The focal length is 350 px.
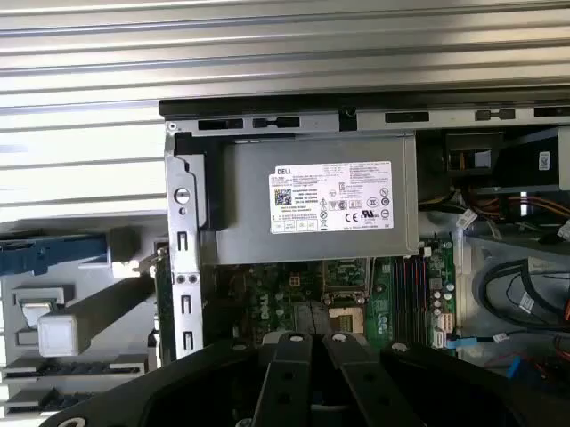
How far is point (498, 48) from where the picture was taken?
370mm

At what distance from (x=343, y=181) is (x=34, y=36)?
376 millimetres

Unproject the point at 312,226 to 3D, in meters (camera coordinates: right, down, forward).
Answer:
(0.017, 0.005, 0.224)

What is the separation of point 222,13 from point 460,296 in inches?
15.65

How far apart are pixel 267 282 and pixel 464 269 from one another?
211mm

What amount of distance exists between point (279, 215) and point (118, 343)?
271mm

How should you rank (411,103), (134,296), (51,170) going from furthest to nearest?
(51,170) > (134,296) > (411,103)

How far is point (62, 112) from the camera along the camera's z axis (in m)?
0.372

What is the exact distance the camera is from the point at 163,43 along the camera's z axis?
0.369m

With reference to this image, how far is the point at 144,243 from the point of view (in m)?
0.374

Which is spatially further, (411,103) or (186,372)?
(411,103)

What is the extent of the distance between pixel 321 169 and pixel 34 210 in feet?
1.094

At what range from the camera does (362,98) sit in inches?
8.25

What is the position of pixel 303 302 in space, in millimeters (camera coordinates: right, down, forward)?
(18, 89, 370)

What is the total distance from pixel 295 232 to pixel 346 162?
5.5 centimetres

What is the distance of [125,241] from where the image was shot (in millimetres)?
364

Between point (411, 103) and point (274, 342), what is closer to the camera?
point (274, 342)

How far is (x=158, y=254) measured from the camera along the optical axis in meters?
0.324

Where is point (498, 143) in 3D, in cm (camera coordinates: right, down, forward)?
(13.7, -4.8, 22.4)

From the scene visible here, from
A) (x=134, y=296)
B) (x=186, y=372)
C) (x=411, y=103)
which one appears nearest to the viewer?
(x=186, y=372)

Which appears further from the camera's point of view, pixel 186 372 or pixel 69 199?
pixel 69 199

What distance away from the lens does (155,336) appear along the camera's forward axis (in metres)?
0.310

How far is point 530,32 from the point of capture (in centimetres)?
36.9
